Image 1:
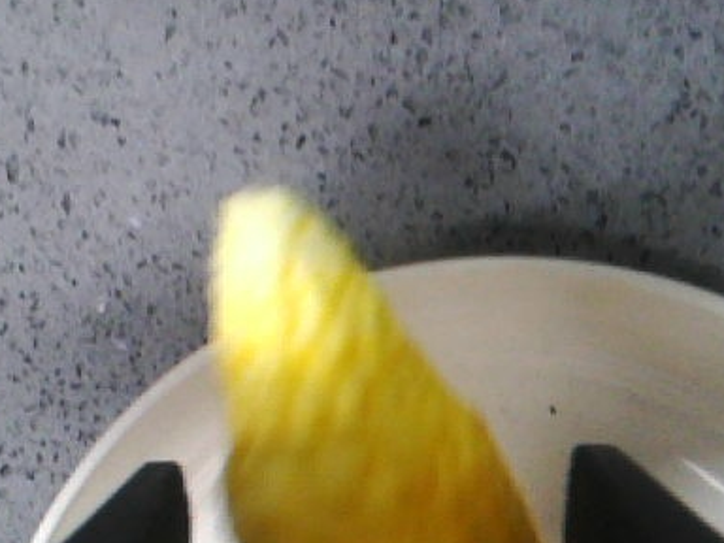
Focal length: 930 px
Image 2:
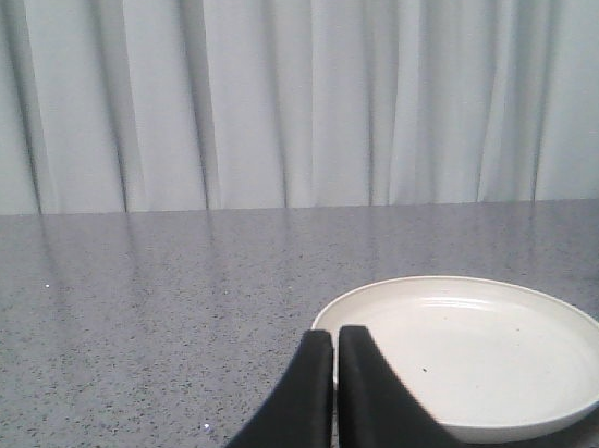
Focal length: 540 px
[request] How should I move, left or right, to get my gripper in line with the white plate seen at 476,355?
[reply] right
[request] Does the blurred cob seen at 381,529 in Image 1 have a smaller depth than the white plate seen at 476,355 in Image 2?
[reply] Yes.
